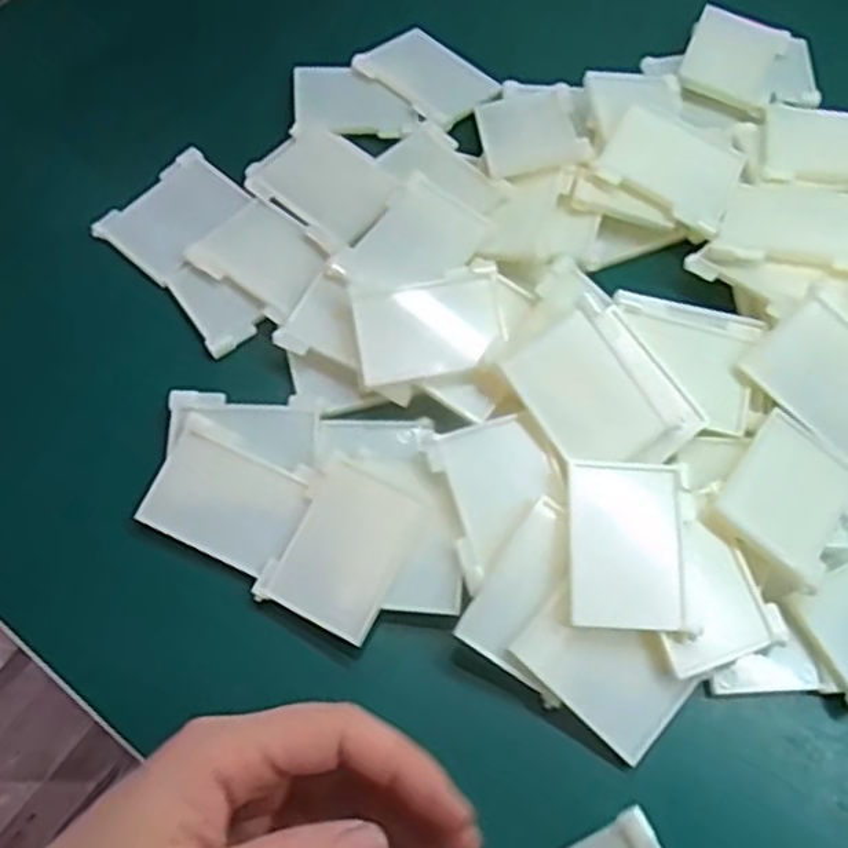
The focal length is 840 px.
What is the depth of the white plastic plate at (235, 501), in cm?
34.7
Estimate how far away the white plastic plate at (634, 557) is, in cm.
32.1
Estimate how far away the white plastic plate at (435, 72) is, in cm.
45.3
